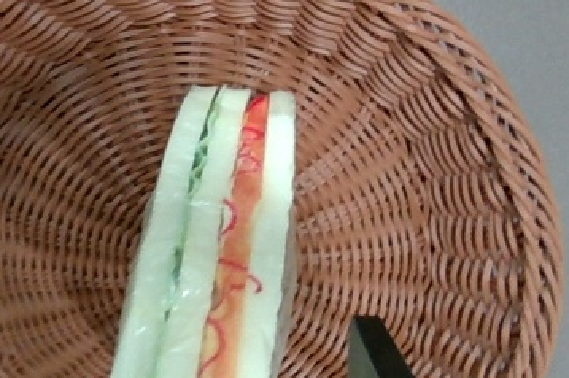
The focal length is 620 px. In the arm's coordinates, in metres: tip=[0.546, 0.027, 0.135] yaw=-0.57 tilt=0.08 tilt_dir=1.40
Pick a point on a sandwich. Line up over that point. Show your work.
Sandwich: pixel (215, 264)
Where the gripper would land: (185, 274)
Gap right in the image ≈ 0.010 m
Gap up in the image ≈ 0.001 m
Image right, in the arm's axes = (cos(yaw), sin(yaw)) = (cos(-0.57), sin(-0.57)) = (0.842, -0.540)
Image up, in the arm's axes = (-sin(yaw), cos(yaw)) = (0.540, 0.842)
Move = gap right · image right + gap up · image up = 0.010 · (0.842, -0.540) + 0.001 · (0.540, 0.842) = (0.009, -0.005) m
Goal = tip + move = (0.546, 0.027) + (0.009, -0.005) = (0.555, 0.022) m
Distance to move = √(0.009² + (-0.005)²) = 0.010 m
Lined up already (within 0.02 m)? 0.010 < 0.02, so yes
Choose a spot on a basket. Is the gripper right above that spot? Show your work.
Basket: pixel (10, 169)
Where the gripper would land: (185, 274)
Gap right in the image ≈ -0.088 m
Gap up in the image ≈ 0.022 m
Image right, in the arm's axes = (cos(yaw), sin(yaw)) = (cos(-0.57), sin(-0.57)) = (0.842, -0.540)
Image up, in the arm's axes = (-sin(yaw), cos(yaw)) = (0.540, 0.842)
Move = gap right · image right + gap up · image up = -0.088 · (0.842, -0.540) + 0.022 · (0.540, 0.842) = (-0.062, 0.066) m
Goal = tip + move = (0.546, 0.027) + (-0.062, 0.066) = (0.484, 0.093) m
Distance to move = √((-0.062)² + 0.066²) = 0.091 m
Lined up (within 0.02 m)? 0.091 ≥ 0.02, so no
